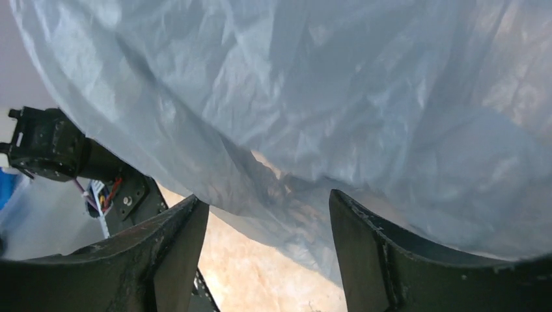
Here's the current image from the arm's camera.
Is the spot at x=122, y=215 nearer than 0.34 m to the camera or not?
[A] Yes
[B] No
B
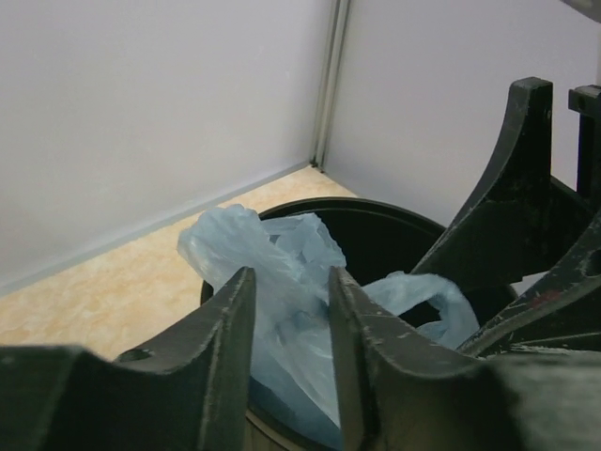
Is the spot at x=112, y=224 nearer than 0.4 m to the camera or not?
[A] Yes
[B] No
B
